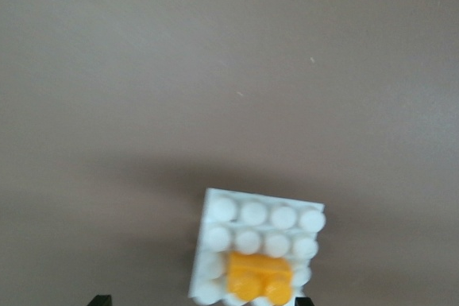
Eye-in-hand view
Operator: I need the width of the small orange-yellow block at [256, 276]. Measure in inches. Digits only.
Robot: 2.4
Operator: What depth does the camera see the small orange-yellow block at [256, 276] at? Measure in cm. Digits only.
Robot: 29.7
